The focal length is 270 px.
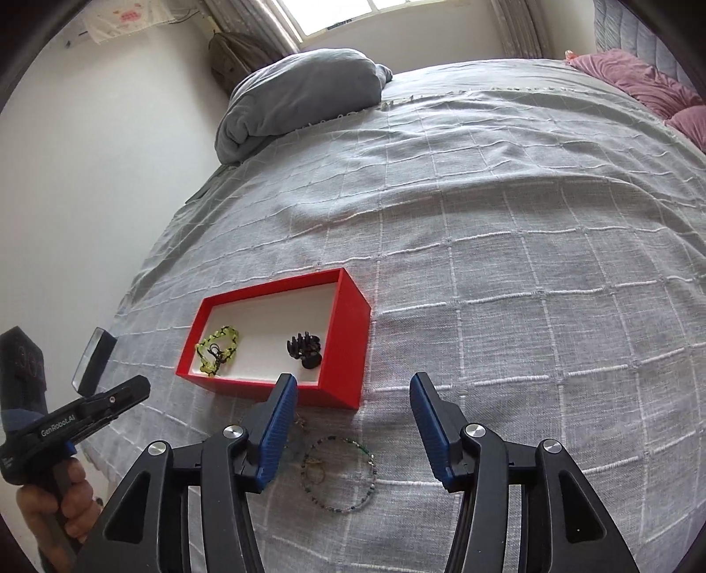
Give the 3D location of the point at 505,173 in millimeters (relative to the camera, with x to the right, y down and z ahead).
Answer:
(172, -155, 249)

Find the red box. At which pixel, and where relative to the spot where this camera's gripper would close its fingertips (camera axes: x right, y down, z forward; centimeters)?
(353, 334), offset (-0.3, -1.8, 7.4)

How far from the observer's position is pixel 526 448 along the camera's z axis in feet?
0.230

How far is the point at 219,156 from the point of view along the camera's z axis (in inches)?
30.29

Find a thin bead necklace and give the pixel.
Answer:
(373, 467)

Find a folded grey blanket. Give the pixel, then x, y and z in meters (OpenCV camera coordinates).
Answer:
[305,92], at (-0.144, -0.627, 0.591)

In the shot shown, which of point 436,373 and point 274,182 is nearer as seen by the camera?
point 436,373

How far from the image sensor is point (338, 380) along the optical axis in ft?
0.573

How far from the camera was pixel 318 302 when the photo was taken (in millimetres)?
211

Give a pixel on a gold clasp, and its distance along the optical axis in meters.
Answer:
[314,467], 0.183 meters

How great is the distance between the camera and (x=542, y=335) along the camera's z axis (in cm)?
16.7

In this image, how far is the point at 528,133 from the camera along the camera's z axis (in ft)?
1.005

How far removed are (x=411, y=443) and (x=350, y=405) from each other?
0.051 meters

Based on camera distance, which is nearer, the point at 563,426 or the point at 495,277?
the point at 563,426

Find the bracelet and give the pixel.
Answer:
[219,350]

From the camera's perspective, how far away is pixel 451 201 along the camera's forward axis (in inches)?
10.65

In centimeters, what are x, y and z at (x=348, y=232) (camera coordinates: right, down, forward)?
(-0.8, -9.2, 31.6)

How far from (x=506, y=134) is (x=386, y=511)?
1.650ft

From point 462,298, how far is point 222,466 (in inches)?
8.02

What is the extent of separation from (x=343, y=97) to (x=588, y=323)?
79.9cm

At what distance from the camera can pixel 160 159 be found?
46.02 inches

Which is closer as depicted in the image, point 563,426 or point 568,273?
point 563,426
